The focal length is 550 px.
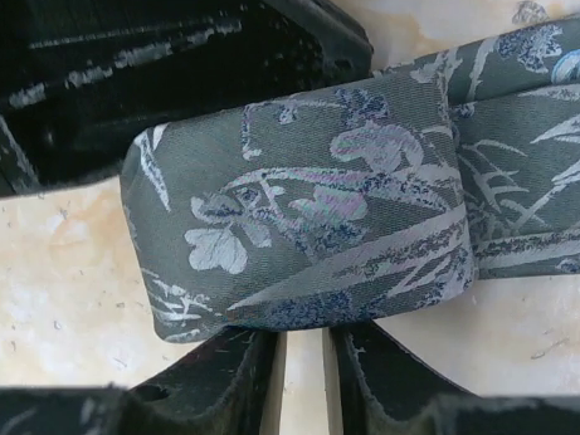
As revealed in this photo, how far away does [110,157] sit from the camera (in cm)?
11.8

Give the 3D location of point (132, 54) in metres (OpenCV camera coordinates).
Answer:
(-0.030, -0.032, 0.107)

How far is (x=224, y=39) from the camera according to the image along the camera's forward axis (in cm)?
11.2

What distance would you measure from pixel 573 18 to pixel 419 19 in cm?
3.5

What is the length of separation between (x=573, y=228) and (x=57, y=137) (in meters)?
0.111

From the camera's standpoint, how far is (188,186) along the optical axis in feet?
0.339

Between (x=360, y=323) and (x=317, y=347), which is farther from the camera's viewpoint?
(x=317, y=347)

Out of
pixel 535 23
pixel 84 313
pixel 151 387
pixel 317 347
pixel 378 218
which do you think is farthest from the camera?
pixel 84 313

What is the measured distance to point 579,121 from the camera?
0.370 ft

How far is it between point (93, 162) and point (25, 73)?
23mm

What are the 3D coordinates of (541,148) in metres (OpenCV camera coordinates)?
(0.055, -0.015, 0.116)

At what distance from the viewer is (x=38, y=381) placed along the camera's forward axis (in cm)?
19.7

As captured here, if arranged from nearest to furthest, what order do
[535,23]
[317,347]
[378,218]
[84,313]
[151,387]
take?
[151,387] < [378,218] < [535,23] < [317,347] < [84,313]

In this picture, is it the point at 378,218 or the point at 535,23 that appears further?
the point at 535,23

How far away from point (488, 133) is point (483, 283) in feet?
0.130

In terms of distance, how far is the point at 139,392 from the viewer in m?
0.073

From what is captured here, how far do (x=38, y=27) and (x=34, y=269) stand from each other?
0.374 ft

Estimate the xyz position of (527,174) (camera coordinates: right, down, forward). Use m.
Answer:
(0.053, -0.010, 0.118)

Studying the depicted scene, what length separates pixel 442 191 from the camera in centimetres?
9.9

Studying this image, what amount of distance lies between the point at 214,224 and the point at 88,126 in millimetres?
35

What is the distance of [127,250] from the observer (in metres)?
0.176

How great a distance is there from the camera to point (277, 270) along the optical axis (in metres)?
0.102

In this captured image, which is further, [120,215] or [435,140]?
[120,215]
